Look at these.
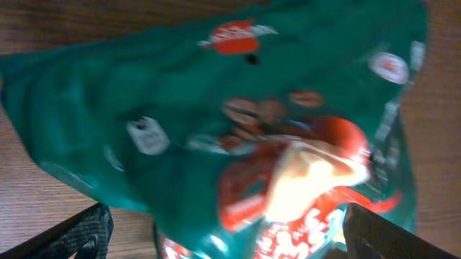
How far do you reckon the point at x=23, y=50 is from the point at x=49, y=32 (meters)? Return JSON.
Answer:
{"value_m": 0.018}
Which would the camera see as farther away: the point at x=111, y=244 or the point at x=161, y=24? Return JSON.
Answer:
{"value": "point at x=111, y=244"}
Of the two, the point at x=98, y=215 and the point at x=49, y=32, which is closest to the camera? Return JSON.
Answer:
{"value": "point at x=98, y=215"}
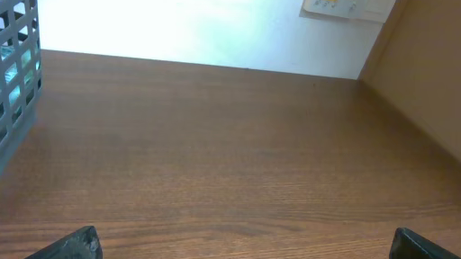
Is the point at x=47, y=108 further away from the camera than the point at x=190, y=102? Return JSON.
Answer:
{"value": false}
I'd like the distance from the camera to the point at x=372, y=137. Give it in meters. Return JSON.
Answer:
{"value_m": 0.507}
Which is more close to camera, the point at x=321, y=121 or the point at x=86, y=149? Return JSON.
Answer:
{"value": "point at x=86, y=149"}
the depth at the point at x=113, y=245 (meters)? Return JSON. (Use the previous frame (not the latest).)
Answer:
{"value_m": 0.179}
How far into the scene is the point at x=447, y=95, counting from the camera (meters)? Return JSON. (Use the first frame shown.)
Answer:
{"value_m": 0.216}
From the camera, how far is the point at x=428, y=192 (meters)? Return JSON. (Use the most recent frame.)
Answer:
{"value_m": 0.405}
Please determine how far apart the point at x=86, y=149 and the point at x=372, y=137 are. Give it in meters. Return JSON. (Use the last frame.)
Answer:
{"value_m": 0.450}
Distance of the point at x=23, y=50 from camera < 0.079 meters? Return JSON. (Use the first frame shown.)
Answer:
{"value": false}
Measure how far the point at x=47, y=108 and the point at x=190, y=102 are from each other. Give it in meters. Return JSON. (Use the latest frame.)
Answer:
{"value_m": 0.202}
